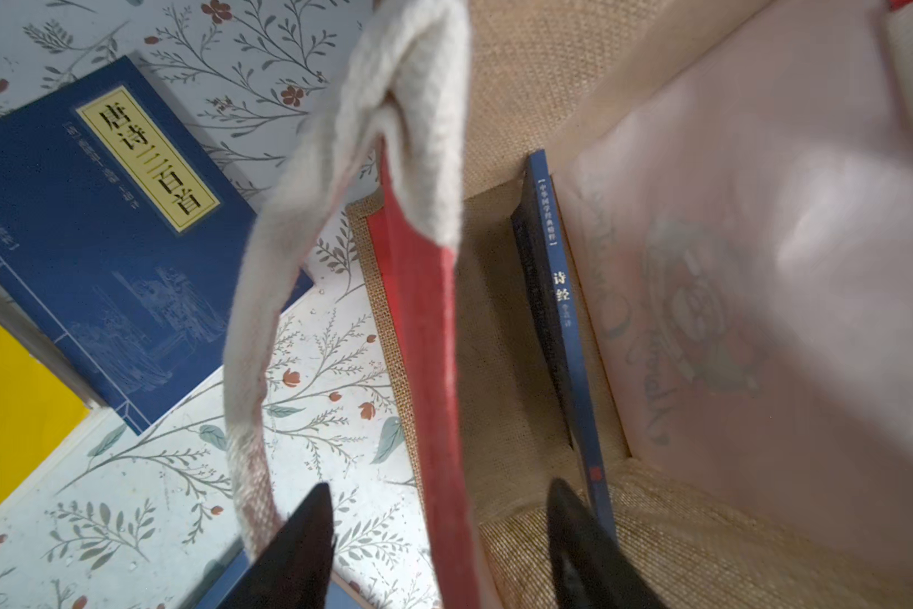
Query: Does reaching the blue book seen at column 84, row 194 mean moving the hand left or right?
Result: left
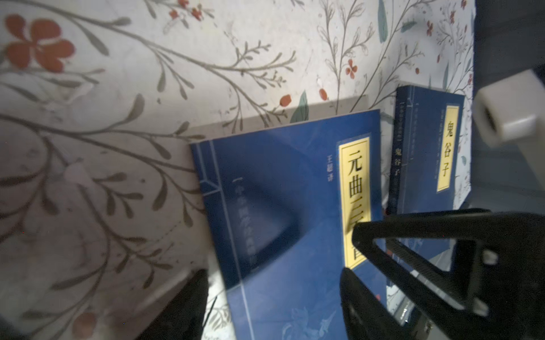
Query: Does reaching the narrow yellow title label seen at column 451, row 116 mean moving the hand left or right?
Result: right
